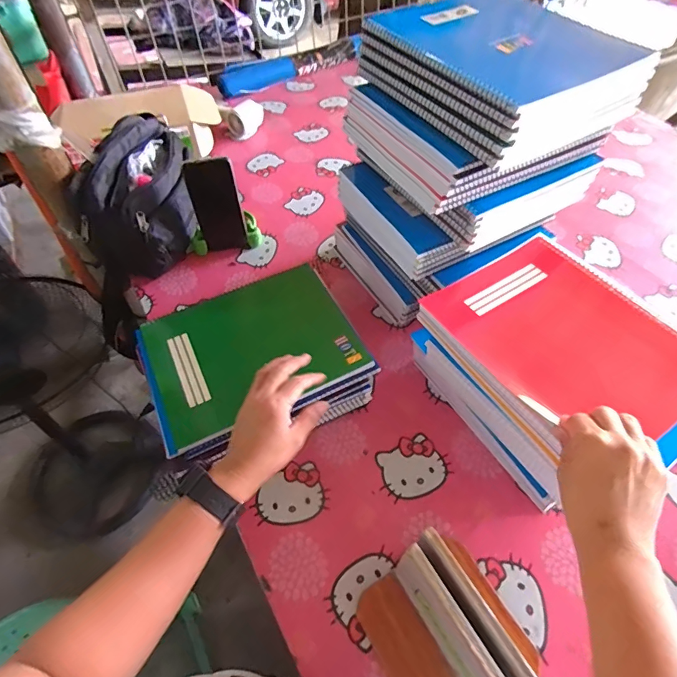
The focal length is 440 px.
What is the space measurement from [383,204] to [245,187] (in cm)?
38.3

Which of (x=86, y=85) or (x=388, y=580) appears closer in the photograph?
(x=388, y=580)

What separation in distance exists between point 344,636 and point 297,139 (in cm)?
94.7

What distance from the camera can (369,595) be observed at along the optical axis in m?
0.462

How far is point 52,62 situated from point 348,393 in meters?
1.048

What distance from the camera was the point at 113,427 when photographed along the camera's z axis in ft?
4.710

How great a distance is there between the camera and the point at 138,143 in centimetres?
71.0

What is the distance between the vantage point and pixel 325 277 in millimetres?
715

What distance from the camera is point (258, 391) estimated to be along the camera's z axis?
0.449 meters

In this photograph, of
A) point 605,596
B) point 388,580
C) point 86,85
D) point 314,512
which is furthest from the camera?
point 86,85

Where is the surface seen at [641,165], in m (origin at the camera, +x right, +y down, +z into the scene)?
(0.630, -0.359, 0.908)

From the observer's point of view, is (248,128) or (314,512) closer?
(314,512)

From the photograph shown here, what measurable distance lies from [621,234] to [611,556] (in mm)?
687

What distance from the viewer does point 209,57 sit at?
1.278m

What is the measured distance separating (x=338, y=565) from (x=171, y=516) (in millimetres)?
199

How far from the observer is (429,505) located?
1.703 feet

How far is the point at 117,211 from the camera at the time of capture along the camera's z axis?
25.16 inches

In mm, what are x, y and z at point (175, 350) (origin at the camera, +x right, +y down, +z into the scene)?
(-210, 16, 563)

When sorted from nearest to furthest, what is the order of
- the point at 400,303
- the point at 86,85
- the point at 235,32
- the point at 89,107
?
the point at 400,303, the point at 89,107, the point at 86,85, the point at 235,32

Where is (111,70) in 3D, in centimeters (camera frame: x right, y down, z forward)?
(-57.9, -68.6, 111.8)

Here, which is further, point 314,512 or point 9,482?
point 9,482

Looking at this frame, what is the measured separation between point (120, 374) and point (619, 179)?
5.247 feet

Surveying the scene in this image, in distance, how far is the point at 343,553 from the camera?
0.490 meters
